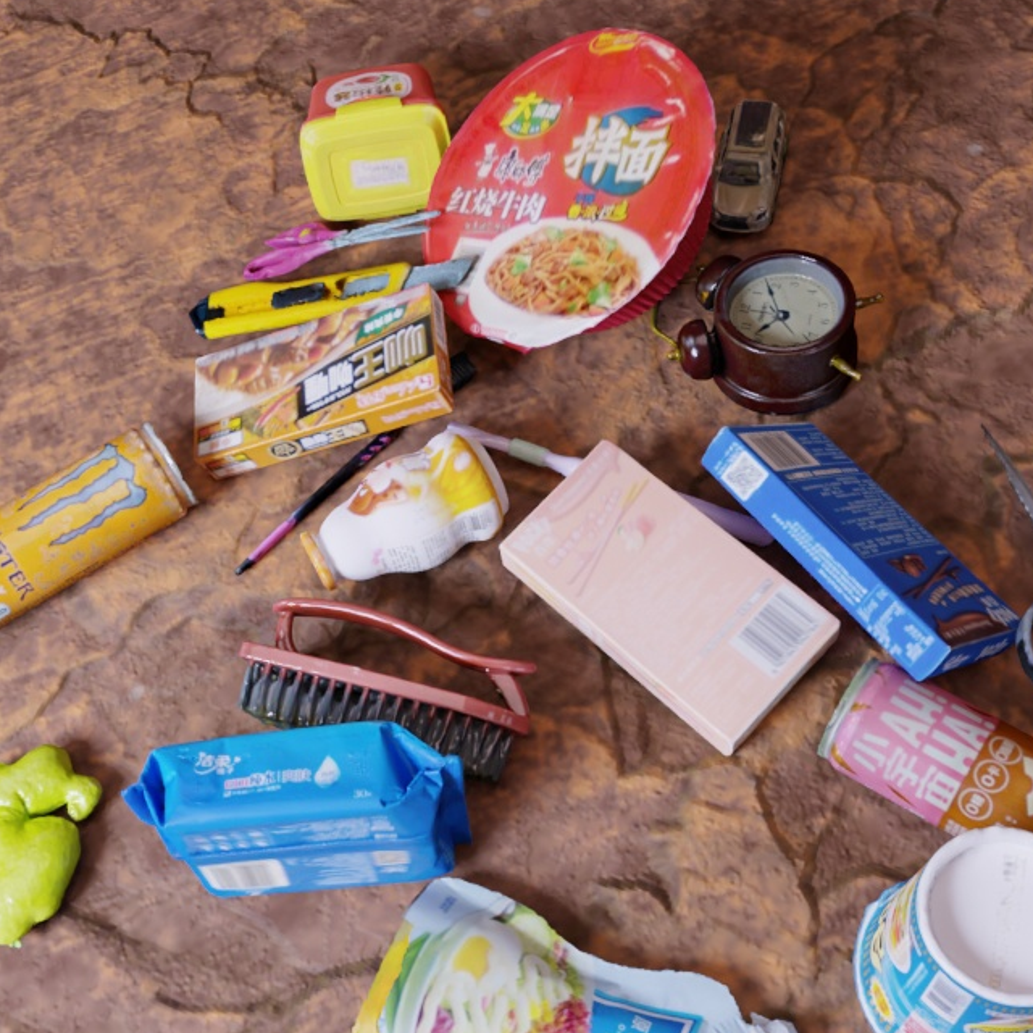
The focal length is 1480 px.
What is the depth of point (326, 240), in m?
0.88
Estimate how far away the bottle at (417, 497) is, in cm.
79.3
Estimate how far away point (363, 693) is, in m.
0.71
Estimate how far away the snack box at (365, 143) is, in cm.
93.2
